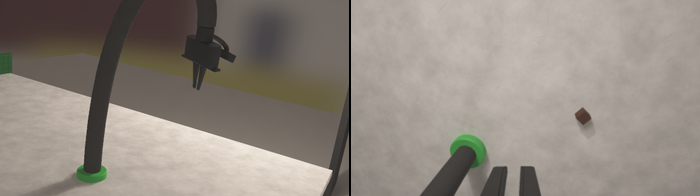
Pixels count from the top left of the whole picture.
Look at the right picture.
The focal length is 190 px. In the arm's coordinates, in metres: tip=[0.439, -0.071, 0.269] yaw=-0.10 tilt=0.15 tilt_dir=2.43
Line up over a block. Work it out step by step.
Block: pixel (583, 116)
Going straight down, the gripper lands at: (543, 69)
Offset right in the picture ~ 0.084 m
Offset up in the picture ~ -0.093 m
Picture right, in the arm's axes = (cos(yaw), sin(yaw)) = (cos(-0.10), sin(-0.10)) = (0.995, -0.100)
Picture up, in the arm's axes = (-sin(yaw), cos(yaw)) = (0.100, 0.995)
Move = offset right * picture right + offset up * picture up = 0.084 * (0.995, -0.100) + (-0.093) * (0.100, 0.995) = (0.074, -0.101) m
Goal = tip + move = (0.439, -0.071) + (0.074, -0.101) = (0.513, -0.172) m
Length of the move = sqrt(0.074**2 + (-0.101)**2) = 0.125 m
Lined up before the move (within 0.02 m)? 0.125 >= 0.02, so no
